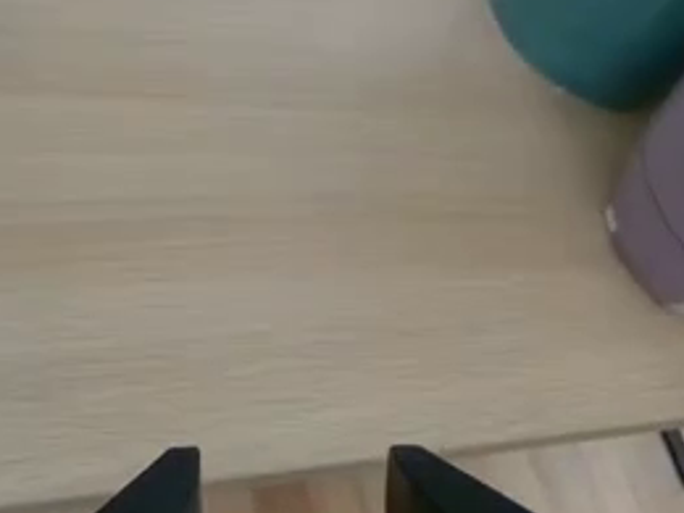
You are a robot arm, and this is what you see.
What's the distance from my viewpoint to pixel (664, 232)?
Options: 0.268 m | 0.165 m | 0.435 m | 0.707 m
0.268 m
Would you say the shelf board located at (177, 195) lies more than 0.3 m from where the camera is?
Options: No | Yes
No
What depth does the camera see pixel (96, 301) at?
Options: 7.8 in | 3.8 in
7.8 in
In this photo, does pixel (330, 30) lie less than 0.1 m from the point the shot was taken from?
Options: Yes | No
No
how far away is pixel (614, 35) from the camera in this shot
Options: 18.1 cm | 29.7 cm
29.7 cm
